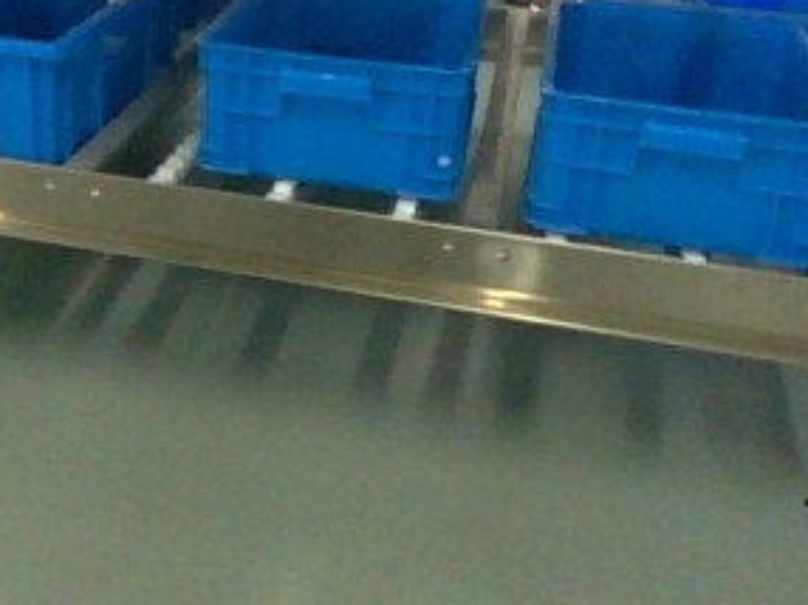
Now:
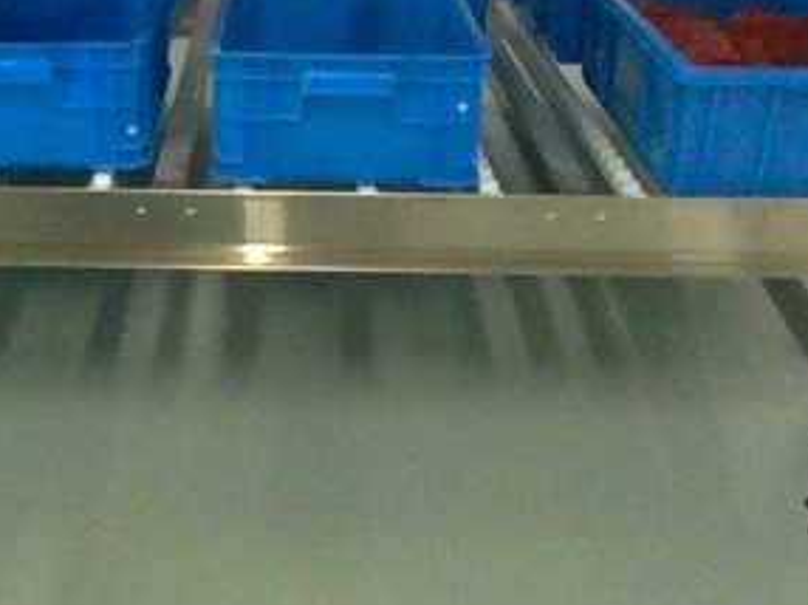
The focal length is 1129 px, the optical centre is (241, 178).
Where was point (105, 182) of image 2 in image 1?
[409, 211]
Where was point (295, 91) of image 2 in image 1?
[630, 143]
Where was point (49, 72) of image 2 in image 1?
[368, 91]
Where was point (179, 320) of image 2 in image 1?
[452, 358]
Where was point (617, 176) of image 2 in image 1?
out of view
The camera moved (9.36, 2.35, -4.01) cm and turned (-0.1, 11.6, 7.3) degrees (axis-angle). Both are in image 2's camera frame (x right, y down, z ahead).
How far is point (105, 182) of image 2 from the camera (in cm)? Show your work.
In image 1: (409, 211)
Lens distortion: small
Corrected for the turn = (409, 211) rotated by (0.1, -11.6, -7.3) degrees = (182, 202)
Parallax in x = 182 - 105 = 77 px
Pixels from centre = 182 - 241 = -59 px
Depth = (focal length * move right - pixels from centre * move ahead) / parallax = (1129 * 9.36 - (-59) * (-4.01)) / 77 = (10567.44 - 236.59) / 77 = 10330.85 / 77 = 134.2 cm
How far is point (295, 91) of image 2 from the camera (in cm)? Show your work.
In image 1: (630, 143)
Lens distortion: small
Corrected for the turn = (630, 143) rotated by (0.1, -11.6, -7.3) degrees = (381, 110)
Parallax in x = 381 - 295 = 86 px
Pixels from centre = 381 - 241 = 140 px
Depth = (focal length * move right - pixels from centre * move ahead) / parallax = (1129 * 9.36 - 140 * (-4.01)) / 86 = (10567.44 - (-561.4)) / 86 = 11128.84 / 86 = 129.4 cm
